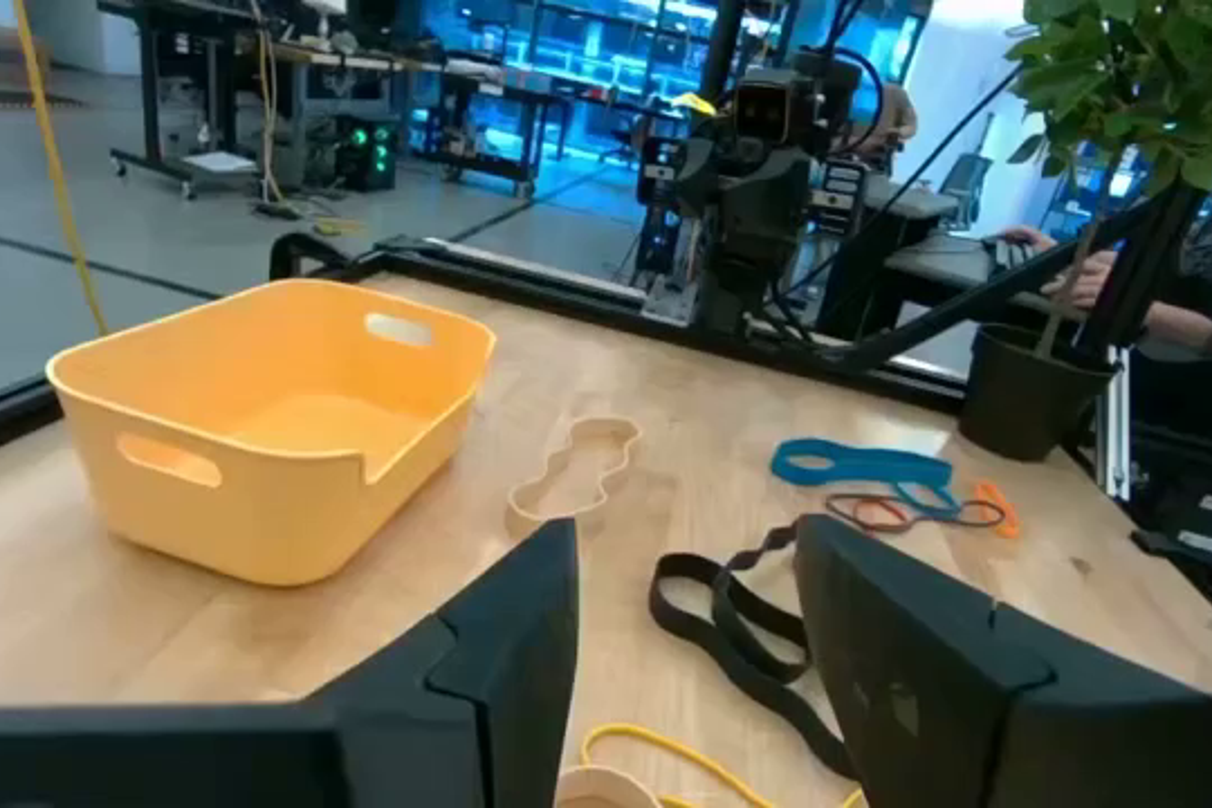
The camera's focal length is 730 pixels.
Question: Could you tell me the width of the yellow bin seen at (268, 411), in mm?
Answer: It measures about 208 millimetres.

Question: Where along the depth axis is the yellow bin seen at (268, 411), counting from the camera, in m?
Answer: Its depth is about 0.440 metres.

